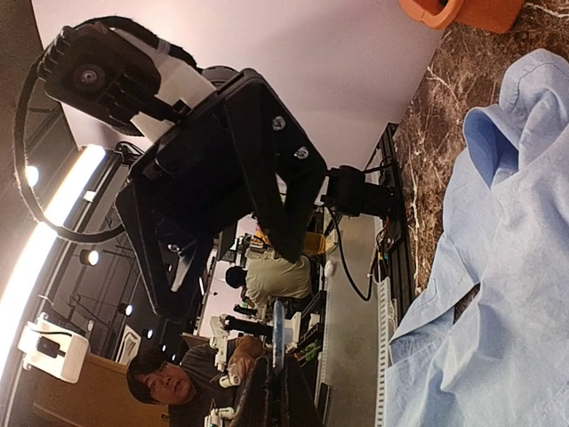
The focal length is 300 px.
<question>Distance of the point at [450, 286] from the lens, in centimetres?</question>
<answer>Roughly 32.0 centimetres from the viewpoint.</answer>
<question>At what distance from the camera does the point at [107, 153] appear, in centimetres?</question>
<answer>78.9 centimetres, roughly.</answer>
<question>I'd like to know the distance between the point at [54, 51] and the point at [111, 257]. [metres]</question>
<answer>Estimated: 4.769 metres.</answer>
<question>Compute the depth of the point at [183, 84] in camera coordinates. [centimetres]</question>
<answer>Roughly 15.1 centimetres from the viewpoint.</answer>
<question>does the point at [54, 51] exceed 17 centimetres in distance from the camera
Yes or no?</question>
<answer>no</answer>
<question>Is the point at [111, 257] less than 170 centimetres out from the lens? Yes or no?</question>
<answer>no</answer>
